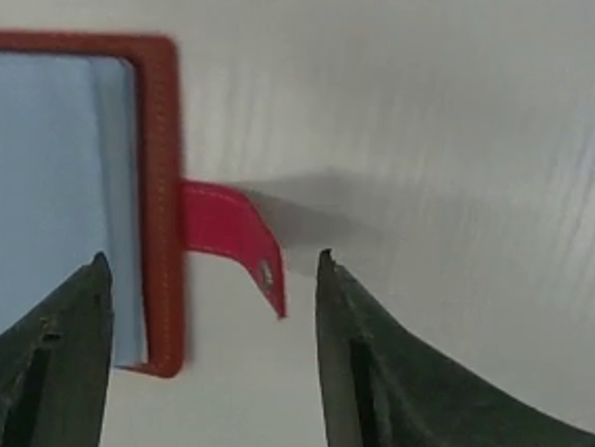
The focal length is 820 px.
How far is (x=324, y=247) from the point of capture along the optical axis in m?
0.23

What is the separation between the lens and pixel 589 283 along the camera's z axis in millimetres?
222

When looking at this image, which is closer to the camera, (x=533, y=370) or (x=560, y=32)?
(x=560, y=32)

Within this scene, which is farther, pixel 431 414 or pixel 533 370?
pixel 533 370

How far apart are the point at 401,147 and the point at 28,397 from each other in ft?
0.47

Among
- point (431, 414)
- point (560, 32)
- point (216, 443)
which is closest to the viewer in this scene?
point (431, 414)

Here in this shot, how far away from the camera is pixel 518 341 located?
232 mm

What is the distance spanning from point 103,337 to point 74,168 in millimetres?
100

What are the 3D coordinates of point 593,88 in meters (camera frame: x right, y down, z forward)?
(0.072, -0.033, 0.204)

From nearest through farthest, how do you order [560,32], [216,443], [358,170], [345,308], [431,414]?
[431,414], [345,308], [560,32], [358,170], [216,443]

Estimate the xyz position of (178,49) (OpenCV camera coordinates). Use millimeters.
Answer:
(-33, -47, 219)

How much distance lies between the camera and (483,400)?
89 mm

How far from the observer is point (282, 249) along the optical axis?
0.23 metres

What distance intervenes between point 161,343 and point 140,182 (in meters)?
0.05

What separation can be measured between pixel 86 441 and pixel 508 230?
5.26 inches

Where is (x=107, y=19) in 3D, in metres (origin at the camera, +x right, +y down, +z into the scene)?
(-0.052, -0.056, 0.220)

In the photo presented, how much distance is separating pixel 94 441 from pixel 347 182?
0.11m

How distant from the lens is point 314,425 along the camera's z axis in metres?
0.26

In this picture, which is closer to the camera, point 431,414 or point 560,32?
point 431,414

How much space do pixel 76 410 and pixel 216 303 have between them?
12.9cm

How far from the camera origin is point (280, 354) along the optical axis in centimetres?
24.8

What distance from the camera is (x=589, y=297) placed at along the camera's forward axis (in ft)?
0.73

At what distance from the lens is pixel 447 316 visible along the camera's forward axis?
0.765ft
